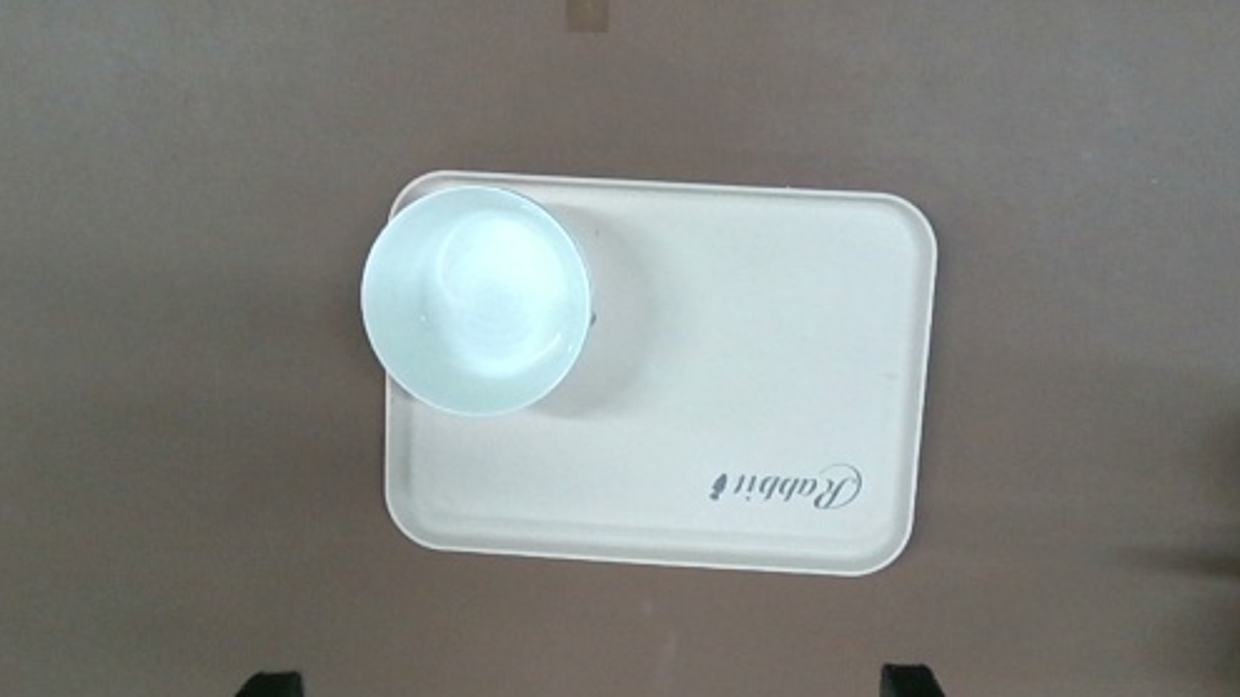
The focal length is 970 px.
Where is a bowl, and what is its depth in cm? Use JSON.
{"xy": [477, 299], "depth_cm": 54.3}
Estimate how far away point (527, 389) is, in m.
0.522
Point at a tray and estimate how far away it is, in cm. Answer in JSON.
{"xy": [800, 332], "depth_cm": 55.3}
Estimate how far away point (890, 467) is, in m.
0.562
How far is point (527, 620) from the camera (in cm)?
58.6
